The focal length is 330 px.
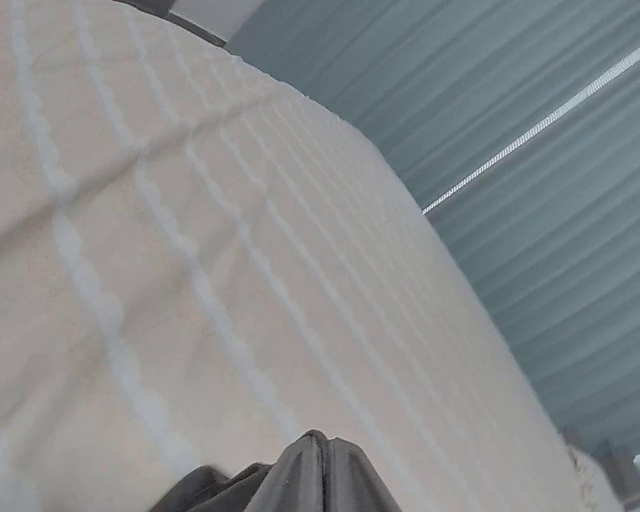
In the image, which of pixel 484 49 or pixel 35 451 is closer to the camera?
pixel 35 451

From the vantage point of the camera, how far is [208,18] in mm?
1939

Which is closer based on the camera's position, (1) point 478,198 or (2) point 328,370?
(2) point 328,370

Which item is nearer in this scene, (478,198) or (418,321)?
(418,321)

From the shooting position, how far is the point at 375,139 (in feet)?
5.305

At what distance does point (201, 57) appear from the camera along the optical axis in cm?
46.7

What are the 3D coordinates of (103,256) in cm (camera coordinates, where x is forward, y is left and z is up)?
(17.8, 12.9, 0.1)

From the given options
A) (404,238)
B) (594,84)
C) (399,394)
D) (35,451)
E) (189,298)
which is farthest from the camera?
(594,84)

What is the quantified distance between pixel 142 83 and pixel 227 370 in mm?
315

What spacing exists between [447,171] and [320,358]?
1415 millimetres

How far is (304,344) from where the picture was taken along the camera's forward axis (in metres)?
0.274

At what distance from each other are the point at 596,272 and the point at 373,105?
1302mm

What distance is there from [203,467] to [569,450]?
1637 mm

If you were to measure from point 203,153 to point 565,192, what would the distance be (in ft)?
4.904

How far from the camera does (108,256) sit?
18.1 centimetres

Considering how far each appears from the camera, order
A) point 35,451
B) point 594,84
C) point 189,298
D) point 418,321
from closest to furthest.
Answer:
point 35,451, point 189,298, point 418,321, point 594,84

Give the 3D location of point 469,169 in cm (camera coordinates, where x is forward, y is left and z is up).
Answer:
(142.6, -67.8, 39.7)

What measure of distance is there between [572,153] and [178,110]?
1533 millimetres

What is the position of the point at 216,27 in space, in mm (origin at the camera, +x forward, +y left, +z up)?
(2039, 725, 1614)

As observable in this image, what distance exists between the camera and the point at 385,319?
422mm

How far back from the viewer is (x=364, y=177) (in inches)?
31.43

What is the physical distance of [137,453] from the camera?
0.435ft

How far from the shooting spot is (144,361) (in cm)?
16.5
